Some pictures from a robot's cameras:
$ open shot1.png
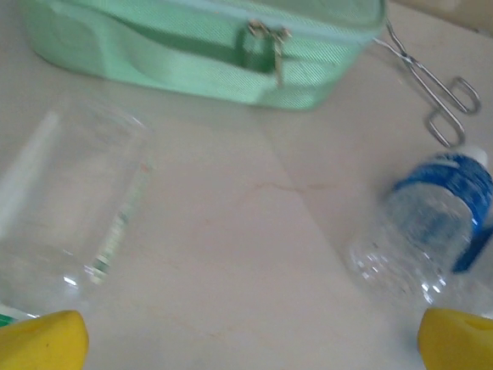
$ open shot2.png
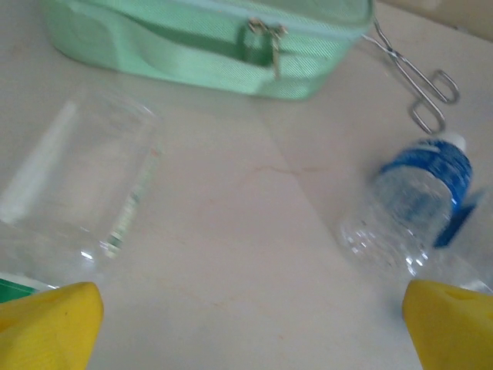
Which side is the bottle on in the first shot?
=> right
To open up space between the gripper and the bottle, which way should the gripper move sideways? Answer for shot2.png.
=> left
